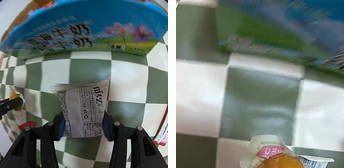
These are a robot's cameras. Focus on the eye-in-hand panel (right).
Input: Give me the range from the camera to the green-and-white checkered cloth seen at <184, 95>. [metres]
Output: Close to 0.17m.
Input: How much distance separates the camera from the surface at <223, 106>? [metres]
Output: 0.17m.
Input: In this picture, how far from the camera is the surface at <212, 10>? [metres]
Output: Estimated at 0.19m.
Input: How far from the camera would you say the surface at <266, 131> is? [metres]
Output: Looks like 0.17m.
